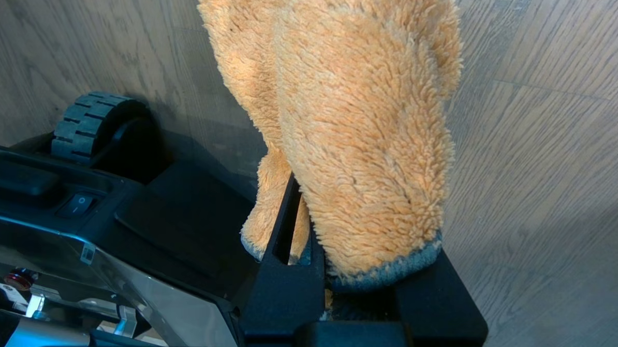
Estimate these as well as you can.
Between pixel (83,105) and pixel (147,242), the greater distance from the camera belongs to pixel (83,105).
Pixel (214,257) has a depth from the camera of 35.9 centimeters.
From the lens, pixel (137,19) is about 38.4 centimeters away.
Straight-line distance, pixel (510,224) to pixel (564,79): 21.1 centimeters.
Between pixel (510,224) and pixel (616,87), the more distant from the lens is pixel (510,224).
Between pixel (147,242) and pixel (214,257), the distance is 7.2 centimeters.
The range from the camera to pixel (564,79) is 33.5 centimeters.
